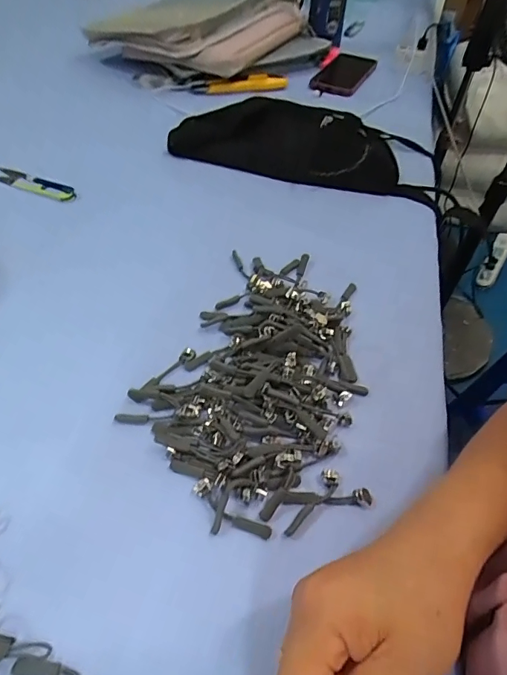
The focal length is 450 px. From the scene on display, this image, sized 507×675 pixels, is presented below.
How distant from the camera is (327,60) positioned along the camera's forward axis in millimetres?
801

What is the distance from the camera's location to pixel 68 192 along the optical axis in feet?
1.70

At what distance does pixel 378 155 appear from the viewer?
53.5 centimetres

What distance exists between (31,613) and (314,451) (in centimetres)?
19.9

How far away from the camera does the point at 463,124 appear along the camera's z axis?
56.51 inches

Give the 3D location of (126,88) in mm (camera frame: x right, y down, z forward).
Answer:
(-198, -387, 699)

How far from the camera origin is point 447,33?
1.46 m

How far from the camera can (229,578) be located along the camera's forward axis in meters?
0.27

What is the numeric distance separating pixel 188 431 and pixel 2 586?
5.64 inches

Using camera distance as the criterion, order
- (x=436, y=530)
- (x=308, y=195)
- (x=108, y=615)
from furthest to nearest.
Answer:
(x=308, y=195), (x=108, y=615), (x=436, y=530)

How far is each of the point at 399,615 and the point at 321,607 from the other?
3.1cm

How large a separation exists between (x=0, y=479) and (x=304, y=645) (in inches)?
10.58

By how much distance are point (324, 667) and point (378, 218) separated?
0.48 meters

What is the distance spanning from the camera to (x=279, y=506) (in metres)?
0.30

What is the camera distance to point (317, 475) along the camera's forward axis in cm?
31.8

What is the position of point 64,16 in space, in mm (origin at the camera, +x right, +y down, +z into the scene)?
(-428, -725, 1020)

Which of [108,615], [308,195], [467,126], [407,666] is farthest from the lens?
[467,126]

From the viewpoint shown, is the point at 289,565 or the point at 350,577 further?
the point at 289,565

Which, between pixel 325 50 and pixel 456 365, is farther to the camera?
pixel 456 365

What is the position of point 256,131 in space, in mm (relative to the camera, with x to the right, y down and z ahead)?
(3, -253, 551)

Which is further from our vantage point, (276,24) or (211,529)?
(276,24)

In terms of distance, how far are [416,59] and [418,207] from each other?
41.4 cm

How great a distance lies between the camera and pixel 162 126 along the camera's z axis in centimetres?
65.6
